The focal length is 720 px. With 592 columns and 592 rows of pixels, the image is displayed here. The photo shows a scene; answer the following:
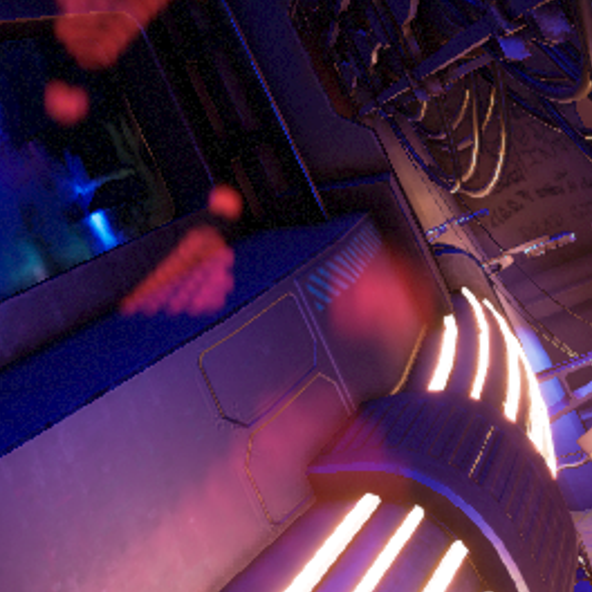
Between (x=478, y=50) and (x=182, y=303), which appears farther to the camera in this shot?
(x=478, y=50)

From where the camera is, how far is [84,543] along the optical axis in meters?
2.00

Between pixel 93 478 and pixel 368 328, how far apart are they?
143cm

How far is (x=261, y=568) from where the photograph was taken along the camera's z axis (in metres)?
2.29

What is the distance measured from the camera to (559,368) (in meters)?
7.47

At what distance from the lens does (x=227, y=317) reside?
2441mm

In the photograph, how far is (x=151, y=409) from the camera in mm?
2193

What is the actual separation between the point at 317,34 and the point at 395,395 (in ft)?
73.8

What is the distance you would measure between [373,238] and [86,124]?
4.85ft

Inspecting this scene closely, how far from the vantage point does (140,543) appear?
2113 mm

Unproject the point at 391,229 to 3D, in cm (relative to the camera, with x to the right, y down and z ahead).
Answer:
(45, -36, 378)

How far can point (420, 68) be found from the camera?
1046 centimetres

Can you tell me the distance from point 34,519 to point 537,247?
11128mm

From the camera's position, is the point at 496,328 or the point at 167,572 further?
the point at 496,328

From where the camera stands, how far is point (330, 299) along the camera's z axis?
2958mm

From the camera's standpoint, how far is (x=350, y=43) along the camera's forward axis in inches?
639

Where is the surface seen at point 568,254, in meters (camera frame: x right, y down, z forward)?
(7.60, -1.47, 22.80)

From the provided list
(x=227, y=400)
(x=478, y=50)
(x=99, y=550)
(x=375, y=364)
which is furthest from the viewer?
(x=478, y=50)

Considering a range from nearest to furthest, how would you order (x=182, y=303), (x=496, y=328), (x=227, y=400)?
(x=227, y=400) < (x=182, y=303) < (x=496, y=328)

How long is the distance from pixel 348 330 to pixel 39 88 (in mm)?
1654

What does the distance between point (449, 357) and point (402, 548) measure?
1188mm

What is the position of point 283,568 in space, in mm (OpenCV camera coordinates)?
(-64, 745, 2249)
